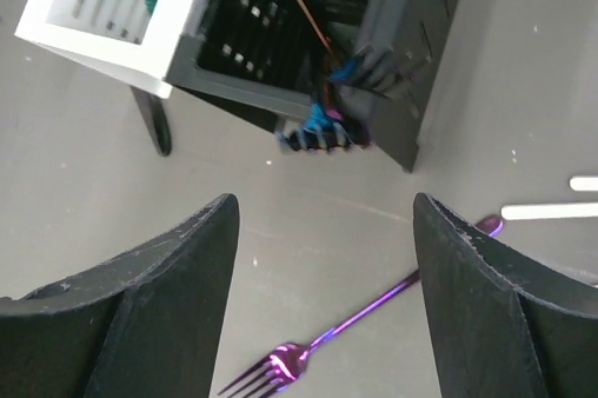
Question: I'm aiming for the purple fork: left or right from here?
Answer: left

